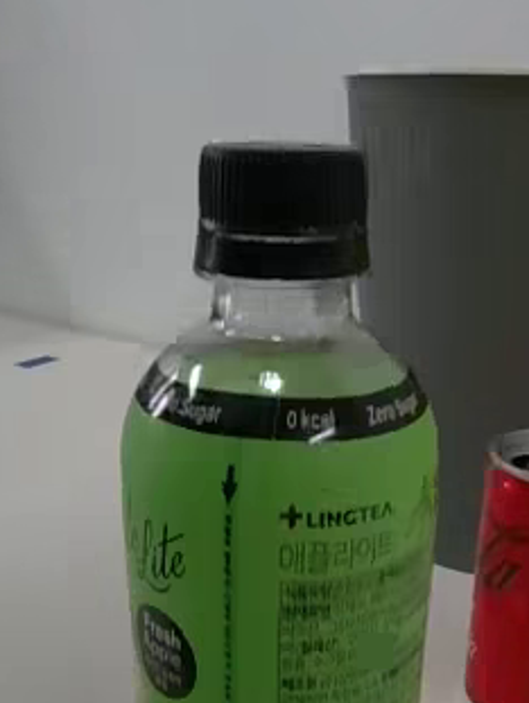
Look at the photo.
How far is the green bottle at 283,670 from me, looking through this camera?
about 16 centimeters
How far does the spot at 460,636 lie from the point of view of this shot?
about 37 centimeters
Now find how far the spot at 371,118 is from the green bottle at 283,670.
about 30 centimeters
Tell me: the spot at 170,561 or the spot at 503,597, which is nearer the camera?
the spot at 170,561
Seen from the camera, which is farther off, the spot at 62,534 or the spot at 498,342?
the spot at 62,534
